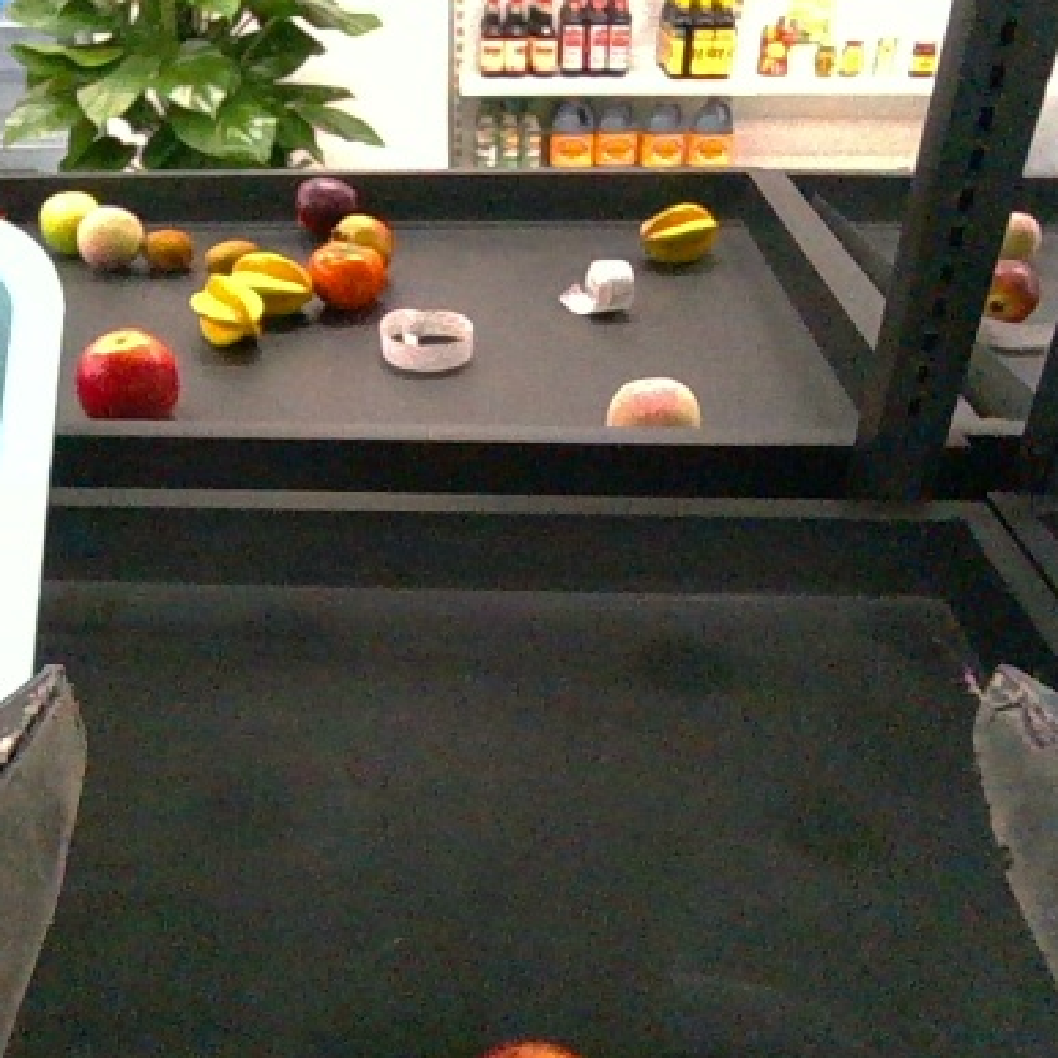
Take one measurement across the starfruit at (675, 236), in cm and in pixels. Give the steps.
True size ≈ 8.7 cm
Endpoints: (647, 251), (713, 218)
Size in pixels = √((713 − 647)² + (251 − 218)²) = 74 px
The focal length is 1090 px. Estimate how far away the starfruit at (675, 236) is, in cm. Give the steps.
Distance from the camera = focal length × true size / size in pixels = 1090 × 8.7 / 74 = 128.1 cm
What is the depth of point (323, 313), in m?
1.232
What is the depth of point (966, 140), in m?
0.666
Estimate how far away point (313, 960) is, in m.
0.567
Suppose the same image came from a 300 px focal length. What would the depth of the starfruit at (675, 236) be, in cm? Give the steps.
Distance from the camera = focal length × true size / size in pixels = 300 × 8.7 / 74 = 35.3 cm
